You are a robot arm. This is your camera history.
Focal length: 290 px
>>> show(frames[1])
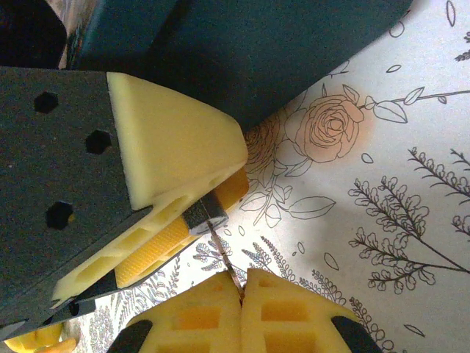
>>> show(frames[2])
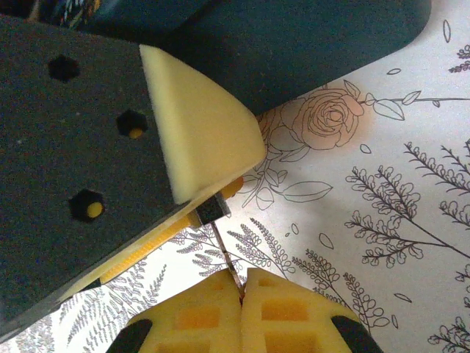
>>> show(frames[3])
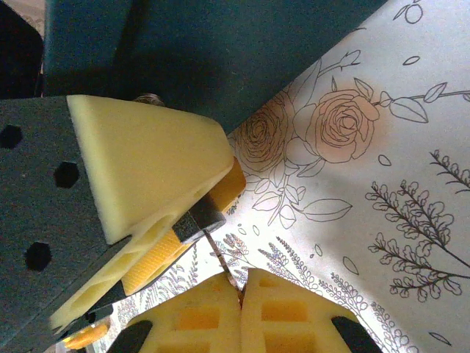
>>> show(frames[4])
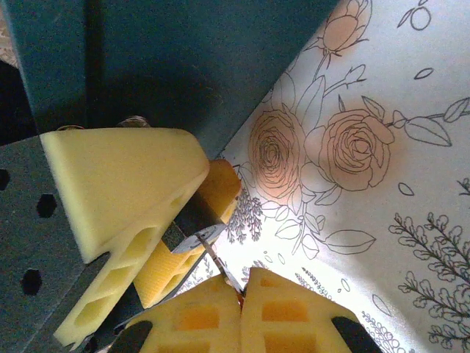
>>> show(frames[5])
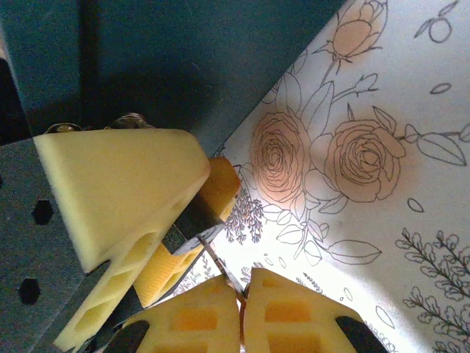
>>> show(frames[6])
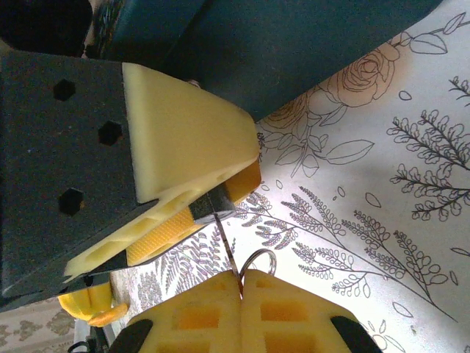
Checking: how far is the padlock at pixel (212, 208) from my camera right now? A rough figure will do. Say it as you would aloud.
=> nine centimetres
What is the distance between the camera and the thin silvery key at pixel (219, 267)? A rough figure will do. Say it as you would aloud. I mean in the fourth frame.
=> nine centimetres
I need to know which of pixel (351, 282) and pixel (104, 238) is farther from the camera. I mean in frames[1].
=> pixel (351, 282)
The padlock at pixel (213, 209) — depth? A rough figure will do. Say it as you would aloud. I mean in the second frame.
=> nine centimetres
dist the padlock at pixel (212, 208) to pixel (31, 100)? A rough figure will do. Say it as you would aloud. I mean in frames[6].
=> six centimetres
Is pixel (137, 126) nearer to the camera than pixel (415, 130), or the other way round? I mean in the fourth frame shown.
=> pixel (415, 130)
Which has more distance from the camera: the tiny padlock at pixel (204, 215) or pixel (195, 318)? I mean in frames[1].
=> the tiny padlock at pixel (204, 215)
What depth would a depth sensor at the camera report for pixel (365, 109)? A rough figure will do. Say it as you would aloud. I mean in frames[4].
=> nine centimetres
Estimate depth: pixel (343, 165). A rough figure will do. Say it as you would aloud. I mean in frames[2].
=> eleven centimetres
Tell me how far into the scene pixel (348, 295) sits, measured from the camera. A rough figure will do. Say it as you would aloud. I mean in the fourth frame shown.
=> ten centimetres
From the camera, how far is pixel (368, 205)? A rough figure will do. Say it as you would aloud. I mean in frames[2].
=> ten centimetres
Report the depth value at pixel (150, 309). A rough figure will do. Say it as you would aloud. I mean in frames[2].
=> seven centimetres
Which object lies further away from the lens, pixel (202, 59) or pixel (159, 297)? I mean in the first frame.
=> pixel (159, 297)
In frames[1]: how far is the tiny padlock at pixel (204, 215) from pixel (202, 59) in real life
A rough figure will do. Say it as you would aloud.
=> five centimetres
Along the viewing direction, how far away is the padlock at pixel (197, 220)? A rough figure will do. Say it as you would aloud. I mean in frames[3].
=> eight centimetres
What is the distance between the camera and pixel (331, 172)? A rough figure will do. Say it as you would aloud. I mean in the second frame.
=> eleven centimetres
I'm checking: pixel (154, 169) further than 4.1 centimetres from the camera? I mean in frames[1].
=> yes
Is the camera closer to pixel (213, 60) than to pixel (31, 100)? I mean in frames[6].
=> no
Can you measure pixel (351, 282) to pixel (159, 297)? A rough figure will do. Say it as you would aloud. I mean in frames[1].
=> fourteen centimetres
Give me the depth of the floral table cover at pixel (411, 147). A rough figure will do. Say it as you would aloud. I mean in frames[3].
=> eight centimetres
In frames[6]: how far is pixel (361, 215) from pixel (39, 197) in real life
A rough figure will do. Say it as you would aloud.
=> ten centimetres
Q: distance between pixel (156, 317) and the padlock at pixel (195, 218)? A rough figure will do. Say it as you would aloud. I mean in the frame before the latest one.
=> three centimetres
